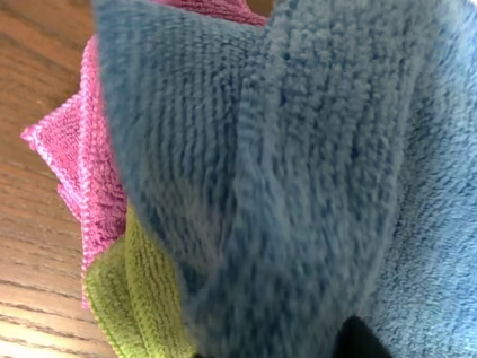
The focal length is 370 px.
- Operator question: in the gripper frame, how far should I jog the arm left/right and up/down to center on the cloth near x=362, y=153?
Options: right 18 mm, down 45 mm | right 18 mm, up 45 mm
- right 18 mm, up 45 mm
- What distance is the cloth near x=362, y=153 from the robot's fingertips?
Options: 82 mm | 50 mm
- 50 mm
